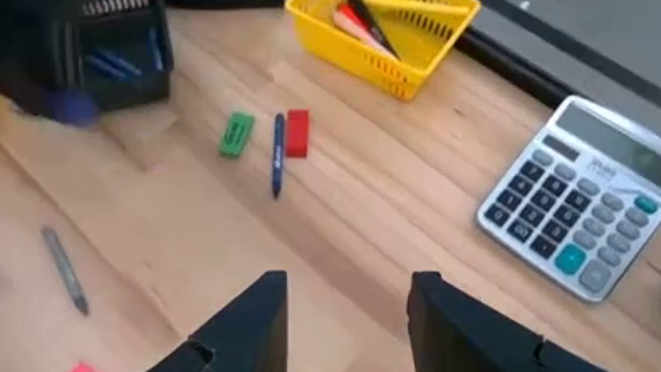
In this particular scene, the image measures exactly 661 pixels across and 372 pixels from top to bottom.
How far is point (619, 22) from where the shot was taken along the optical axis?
1.758m

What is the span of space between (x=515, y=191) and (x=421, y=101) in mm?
129

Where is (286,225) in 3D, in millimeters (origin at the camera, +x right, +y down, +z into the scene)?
(-38, 34, 459)

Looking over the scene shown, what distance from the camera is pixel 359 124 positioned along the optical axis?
51.6 centimetres

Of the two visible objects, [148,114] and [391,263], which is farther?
[148,114]

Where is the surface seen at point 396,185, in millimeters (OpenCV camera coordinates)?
(58, 0, 484)

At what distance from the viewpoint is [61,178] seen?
0.475m

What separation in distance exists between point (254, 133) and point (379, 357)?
231mm

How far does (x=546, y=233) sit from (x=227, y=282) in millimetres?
260

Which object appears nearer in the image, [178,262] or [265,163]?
[178,262]

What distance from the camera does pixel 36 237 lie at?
444 millimetres

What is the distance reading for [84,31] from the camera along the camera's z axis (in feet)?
1.829

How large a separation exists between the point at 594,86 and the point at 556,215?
1342 mm

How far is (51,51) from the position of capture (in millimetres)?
316

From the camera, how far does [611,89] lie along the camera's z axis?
1615mm

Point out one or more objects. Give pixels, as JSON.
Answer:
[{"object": "black wire-mesh bin", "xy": [113, 44]}]

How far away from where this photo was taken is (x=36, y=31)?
11.81 inches

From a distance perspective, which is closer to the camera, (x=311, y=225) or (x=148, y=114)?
(x=311, y=225)
